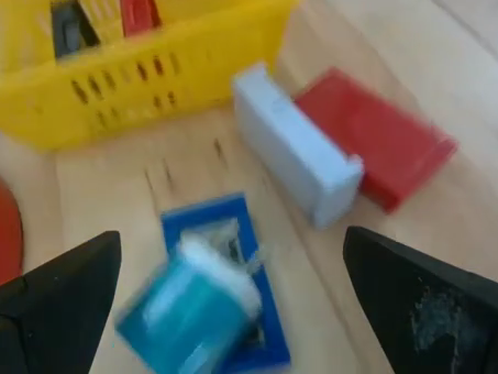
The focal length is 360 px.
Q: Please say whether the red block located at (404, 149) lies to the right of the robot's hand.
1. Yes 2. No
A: 1
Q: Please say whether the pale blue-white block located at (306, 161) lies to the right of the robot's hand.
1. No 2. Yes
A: 2
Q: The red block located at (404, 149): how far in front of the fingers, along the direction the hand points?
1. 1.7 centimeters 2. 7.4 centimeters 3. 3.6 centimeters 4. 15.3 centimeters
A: 3
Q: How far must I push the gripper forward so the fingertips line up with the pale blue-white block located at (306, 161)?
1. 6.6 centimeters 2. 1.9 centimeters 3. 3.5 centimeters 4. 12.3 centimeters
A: 2
